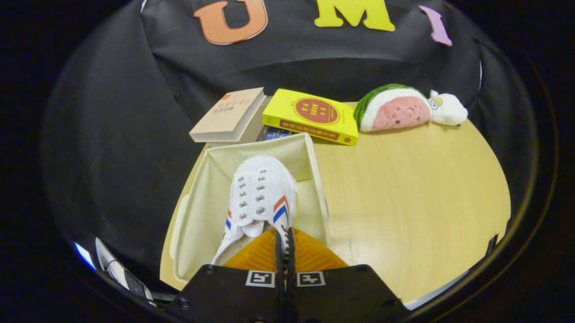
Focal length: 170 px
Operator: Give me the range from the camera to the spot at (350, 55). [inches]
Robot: 19.4 inches
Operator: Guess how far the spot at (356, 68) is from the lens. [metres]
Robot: 0.534 metres
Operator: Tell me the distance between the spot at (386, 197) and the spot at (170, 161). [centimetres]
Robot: 85.7 centimetres
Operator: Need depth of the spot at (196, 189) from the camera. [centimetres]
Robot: 24.0 centimetres
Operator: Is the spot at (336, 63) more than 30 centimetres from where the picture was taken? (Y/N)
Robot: Y
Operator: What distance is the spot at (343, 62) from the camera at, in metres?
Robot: 0.523 metres
